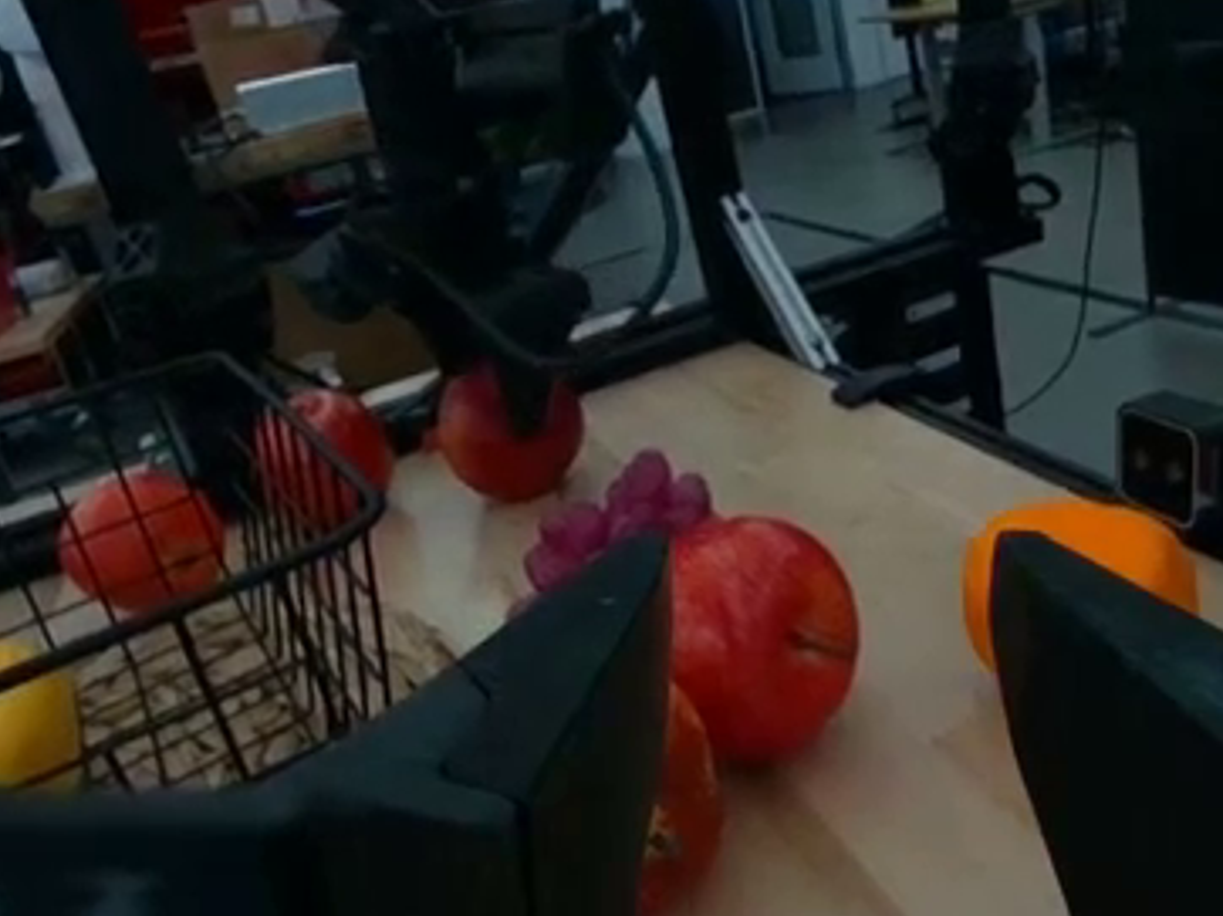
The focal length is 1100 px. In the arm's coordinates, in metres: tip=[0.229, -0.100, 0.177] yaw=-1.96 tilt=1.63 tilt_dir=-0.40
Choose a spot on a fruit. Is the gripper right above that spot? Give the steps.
Fruit: at (768, 630)
Spot straight below the gripper: below the image
Error right in the image ≈ -0.029 m
Error up in the image ≈ 0.223 m
Image right, in the arm's axes = (cos(yaw), sin(yaw)) = (cos(-1.96), sin(-1.96)) = (-0.379, -0.925)
Image up, in the arm's axes = (-sin(yaw), cos(yaw)) = (0.925, -0.379)
Move = error right × image right + error up × image up = -0.029 × (-0.379, -0.925) + 0.223 × (0.925, -0.379) = (0.217, -0.058) m
Target = tip + move = (0.229, -0.100) + (0.217, -0.058) = (0.446, -0.158) m
Length of the move = √(0.217² + (-0.058)²) = 0.225 m
Lined up (within 0.02 m)? 0.225 ≥ 0.02, so no
